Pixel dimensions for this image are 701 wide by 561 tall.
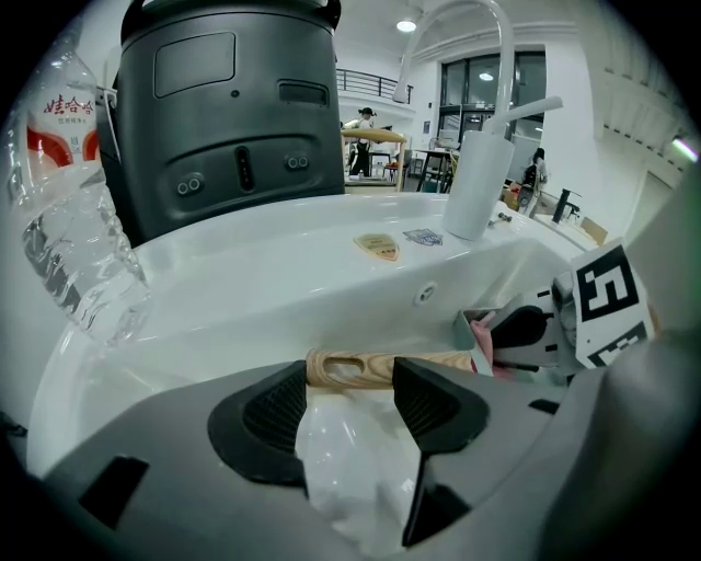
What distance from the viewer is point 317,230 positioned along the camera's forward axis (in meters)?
0.153

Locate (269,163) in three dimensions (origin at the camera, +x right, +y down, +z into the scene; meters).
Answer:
(-0.174, -0.245, 0.287)

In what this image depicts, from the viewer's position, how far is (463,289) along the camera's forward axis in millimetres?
173

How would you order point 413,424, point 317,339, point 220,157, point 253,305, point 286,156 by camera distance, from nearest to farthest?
point 413,424
point 253,305
point 317,339
point 220,157
point 286,156

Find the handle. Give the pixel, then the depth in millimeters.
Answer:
[372,367], 96 millimeters

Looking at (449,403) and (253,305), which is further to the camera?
(253,305)

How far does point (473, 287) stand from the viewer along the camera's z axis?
0.182 meters

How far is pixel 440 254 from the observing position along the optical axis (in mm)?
138

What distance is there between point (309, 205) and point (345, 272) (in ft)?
0.267

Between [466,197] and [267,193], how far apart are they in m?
0.366

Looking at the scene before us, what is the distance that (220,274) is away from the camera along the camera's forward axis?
0.108 meters

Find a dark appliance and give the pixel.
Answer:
(229,109)

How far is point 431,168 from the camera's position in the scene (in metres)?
2.433

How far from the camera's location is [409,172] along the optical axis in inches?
126.78

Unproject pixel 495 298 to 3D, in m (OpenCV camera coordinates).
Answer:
(0.267, 0.036, 0.249)

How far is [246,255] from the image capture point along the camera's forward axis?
124 millimetres

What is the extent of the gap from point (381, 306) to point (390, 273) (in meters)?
0.028

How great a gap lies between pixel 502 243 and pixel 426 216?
0.109m

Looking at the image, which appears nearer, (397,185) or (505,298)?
(505,298)
